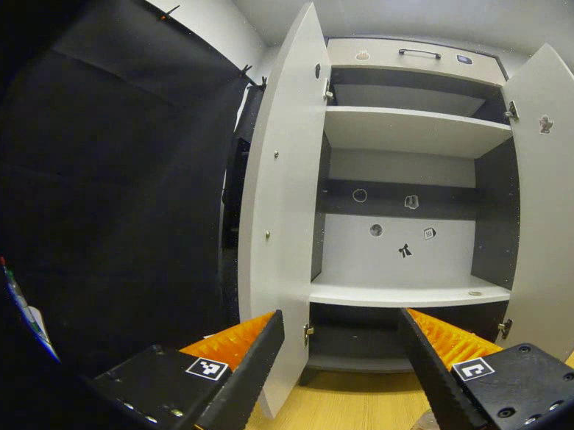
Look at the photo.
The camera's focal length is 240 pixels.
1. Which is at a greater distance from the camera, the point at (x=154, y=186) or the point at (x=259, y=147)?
the point at (x=154, y=186)
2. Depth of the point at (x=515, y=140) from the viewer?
0.312 m
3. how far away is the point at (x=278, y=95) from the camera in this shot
0.229 m
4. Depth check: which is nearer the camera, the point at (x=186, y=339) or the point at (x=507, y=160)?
the point at (x=507, y=160)
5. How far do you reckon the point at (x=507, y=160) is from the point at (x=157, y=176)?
1.084 m
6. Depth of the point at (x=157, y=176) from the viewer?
0.764 m
